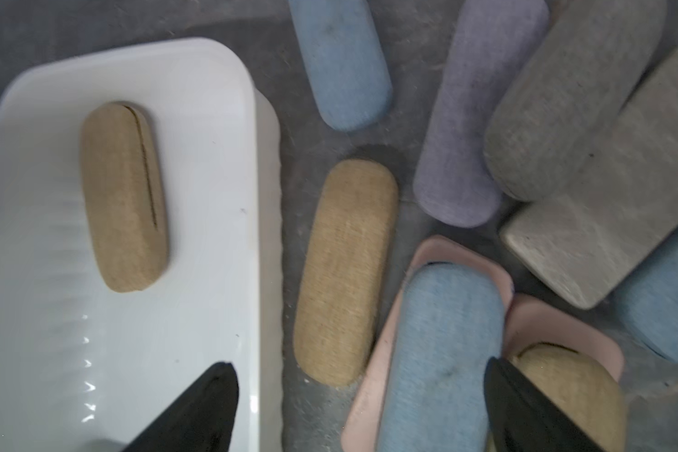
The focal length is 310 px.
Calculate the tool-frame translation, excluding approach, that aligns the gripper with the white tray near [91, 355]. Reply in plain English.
It's 10.7 in to the left and 7.0 in down in the gripper's frame.
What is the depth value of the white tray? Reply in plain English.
Around 12.1 in.
